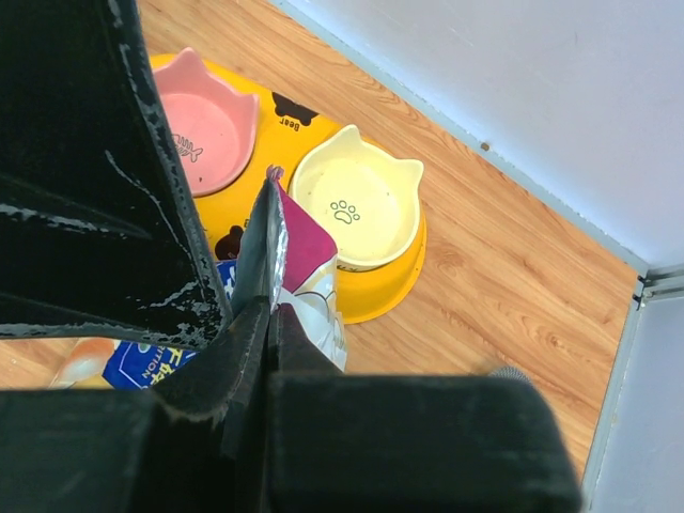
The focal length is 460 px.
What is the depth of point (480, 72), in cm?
50.3
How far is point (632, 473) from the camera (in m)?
0.51
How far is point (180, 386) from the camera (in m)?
0.08
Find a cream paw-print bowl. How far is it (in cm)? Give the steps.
Pixel: (355, 186)
Opposite edges: (329, 139), (404, 250)
Apparent size = sqrt((404 - 329)**2 + (250 - 139)**2) = 134 px
Actual size ~ 12.7 cm
Distance from the camera = focal length * actual size / apparent size = 460 * 12.7 / 134 = 43.6 cm
